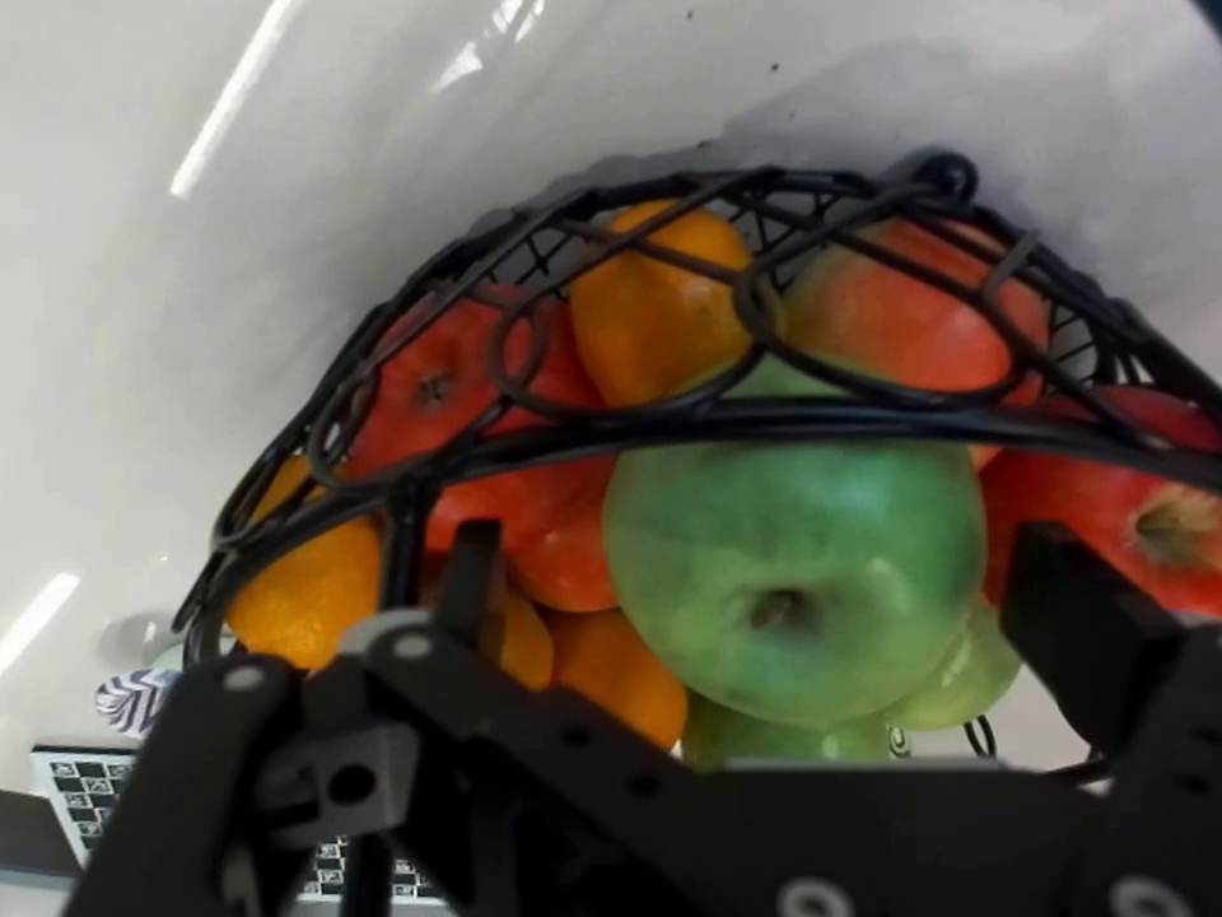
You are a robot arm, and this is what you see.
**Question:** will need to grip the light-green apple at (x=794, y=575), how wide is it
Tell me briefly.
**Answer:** Just about 6.5 centimetres.

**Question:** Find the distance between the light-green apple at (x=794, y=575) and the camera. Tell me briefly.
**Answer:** It's roughly 15.5 centimetres from the lens.

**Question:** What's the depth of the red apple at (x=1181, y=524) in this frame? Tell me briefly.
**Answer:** The depth is 21.7 centimetres.

